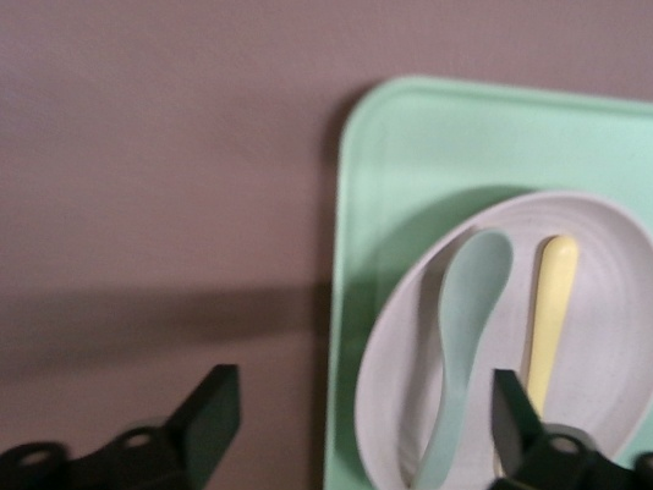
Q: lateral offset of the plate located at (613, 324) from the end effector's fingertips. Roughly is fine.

14 cm to the right

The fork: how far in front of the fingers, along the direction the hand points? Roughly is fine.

~10 cm

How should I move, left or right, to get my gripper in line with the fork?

Right

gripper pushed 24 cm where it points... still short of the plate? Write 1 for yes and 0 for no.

0

